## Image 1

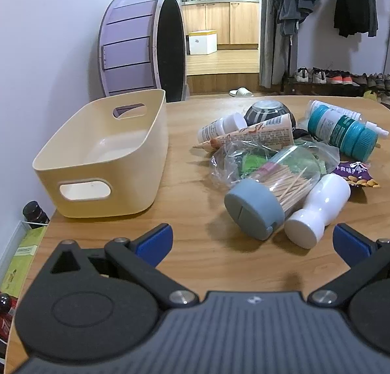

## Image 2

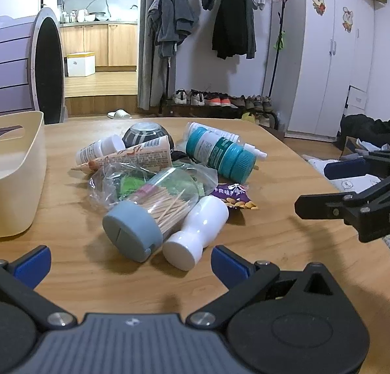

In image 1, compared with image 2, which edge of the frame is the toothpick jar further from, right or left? left
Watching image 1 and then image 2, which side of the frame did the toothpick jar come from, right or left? right
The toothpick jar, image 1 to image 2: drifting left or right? left
